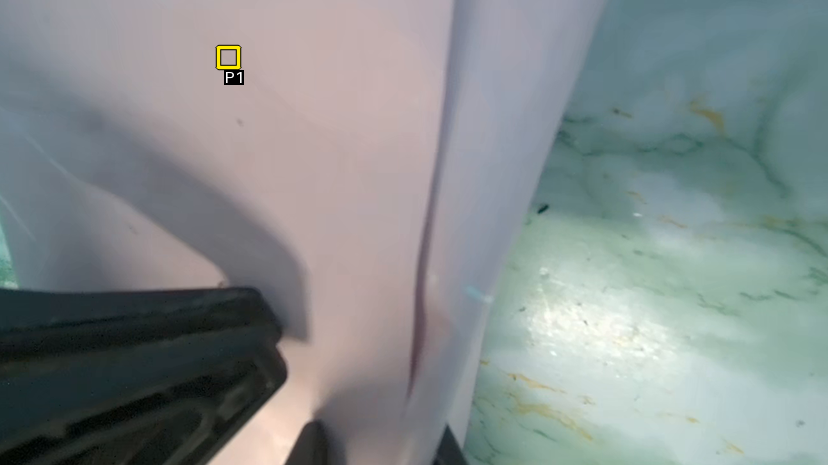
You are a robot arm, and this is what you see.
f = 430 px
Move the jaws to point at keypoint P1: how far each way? Adjust 22 mm left and 76 mm up.
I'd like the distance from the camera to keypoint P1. It's roughly 68 mm from the lens.
